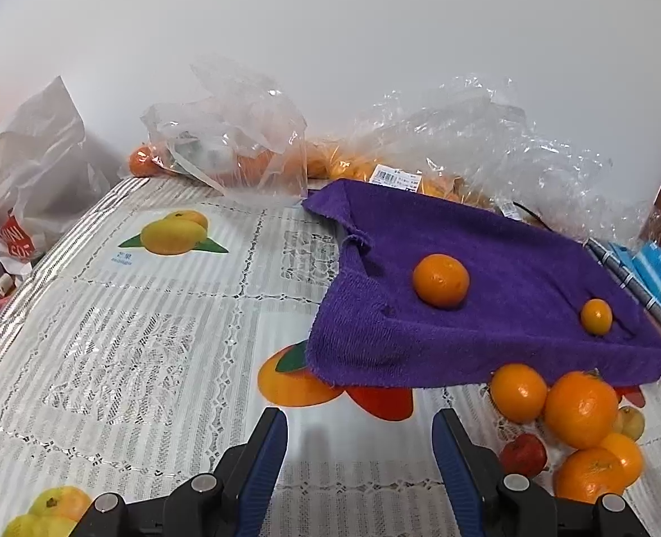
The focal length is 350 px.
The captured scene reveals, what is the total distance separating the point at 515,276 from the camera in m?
0.309

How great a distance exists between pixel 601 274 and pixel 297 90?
18.02 inches

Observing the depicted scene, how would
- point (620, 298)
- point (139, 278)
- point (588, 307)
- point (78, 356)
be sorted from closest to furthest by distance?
point (78, 356)
point (139, 278)
point (588, 307)
point (620, 298)

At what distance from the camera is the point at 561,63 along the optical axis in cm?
39.7

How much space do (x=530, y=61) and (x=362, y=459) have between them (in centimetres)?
57.6

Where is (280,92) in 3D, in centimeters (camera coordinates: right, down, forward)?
(-4.3, -14.8, 26.1)

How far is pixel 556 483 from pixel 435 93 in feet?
1.581

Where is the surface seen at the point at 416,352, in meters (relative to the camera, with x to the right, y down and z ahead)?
(0.042, 0.041, 0.163)

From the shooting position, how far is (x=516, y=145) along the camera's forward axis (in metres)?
0.448

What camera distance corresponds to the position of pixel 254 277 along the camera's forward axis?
0.232 m

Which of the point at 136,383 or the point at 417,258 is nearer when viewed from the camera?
the point at 136,383

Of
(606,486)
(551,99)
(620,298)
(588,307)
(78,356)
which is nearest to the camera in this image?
(606,486)

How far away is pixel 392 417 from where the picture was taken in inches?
6.20

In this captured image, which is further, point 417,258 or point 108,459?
point 417,258

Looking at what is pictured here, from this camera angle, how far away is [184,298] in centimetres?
20.4

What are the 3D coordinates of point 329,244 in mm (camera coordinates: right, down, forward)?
(-1, -20, 290)

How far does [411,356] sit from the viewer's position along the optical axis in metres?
0.164

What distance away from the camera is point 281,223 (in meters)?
0.307

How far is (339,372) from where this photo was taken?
16.5 cm

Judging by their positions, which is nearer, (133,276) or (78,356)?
(78,356)

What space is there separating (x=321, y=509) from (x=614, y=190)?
0.736 meters

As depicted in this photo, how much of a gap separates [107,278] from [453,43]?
1.645ft
